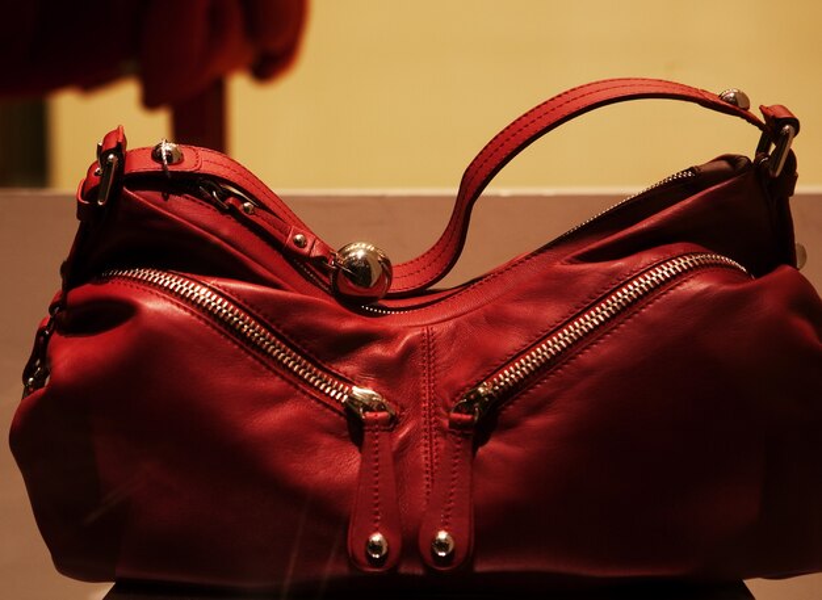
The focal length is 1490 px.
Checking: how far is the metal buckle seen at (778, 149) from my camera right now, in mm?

~682 millimetres

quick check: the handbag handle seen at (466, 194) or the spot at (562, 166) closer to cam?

The handbag handle seen at (466, 194)

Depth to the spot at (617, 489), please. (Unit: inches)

~25.3 inches

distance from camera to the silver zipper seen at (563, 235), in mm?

~695 millimetres

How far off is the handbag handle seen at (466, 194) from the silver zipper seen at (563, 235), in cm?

~5.1 centimetres

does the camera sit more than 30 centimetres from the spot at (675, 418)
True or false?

True

